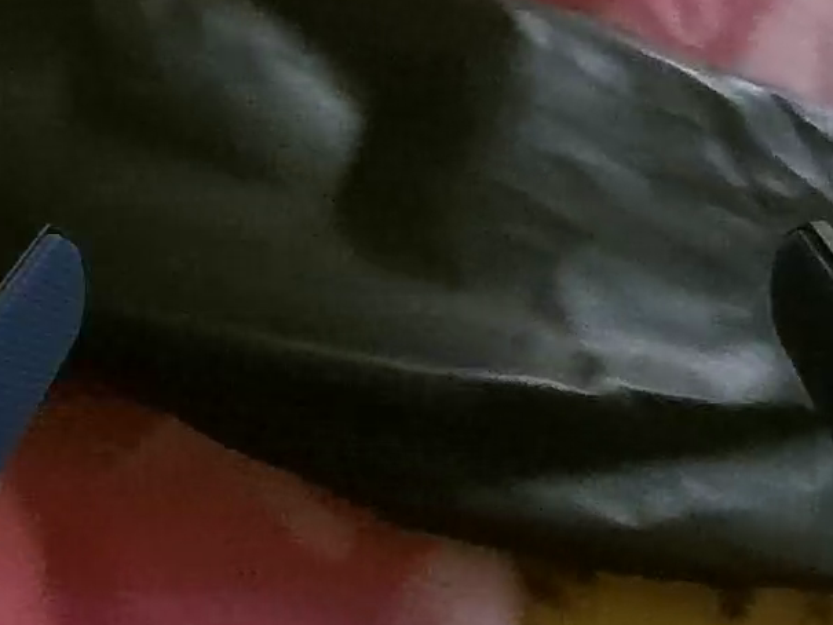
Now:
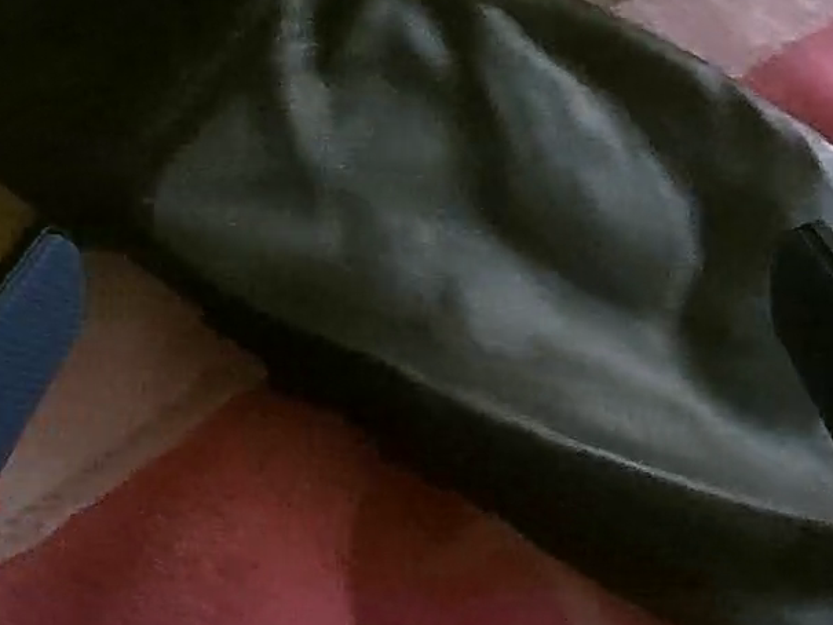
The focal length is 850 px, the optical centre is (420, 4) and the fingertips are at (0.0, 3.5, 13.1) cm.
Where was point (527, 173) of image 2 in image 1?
[156, 79]
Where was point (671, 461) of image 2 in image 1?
[357, 341]
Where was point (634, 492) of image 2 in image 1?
[328, 380]
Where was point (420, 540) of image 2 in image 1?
[98, 451]
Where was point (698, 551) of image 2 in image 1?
[418, 436]
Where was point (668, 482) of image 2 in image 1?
[360, 363]
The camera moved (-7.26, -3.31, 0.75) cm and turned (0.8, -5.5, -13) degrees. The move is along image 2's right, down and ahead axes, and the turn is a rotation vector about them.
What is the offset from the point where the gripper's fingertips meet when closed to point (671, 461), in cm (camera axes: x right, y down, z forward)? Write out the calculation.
In image 1: (357, 341)
Lens distortion: too large to triangulate
Depth: about 15.7 cm
Right of the camera: about 5.4 cm
Down from the camera: about 9.8 cm
From the fingertips = (right, down, depth) - fingertips = (5.4, 9.8, 15.7) - (0.0, 3.5, 13.1) = (5.4, 6.3, 2.6) cm
Between the fingers? no
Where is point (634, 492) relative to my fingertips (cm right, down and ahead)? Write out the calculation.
In image 1: (328, 380)
Lens distortion: too large to triangulate
Depth: about 14.8 cm
Right of the camera: about 4.3 cm
Down from the camera: about 9.9 cm
From the fingertips = (right, down, depth) - fingertips = (4.3, 9.9, 14.8) - (0.0, 3.5, 13.1) = (4.3, 6.4, 1.7) cm
Between the fingers? no
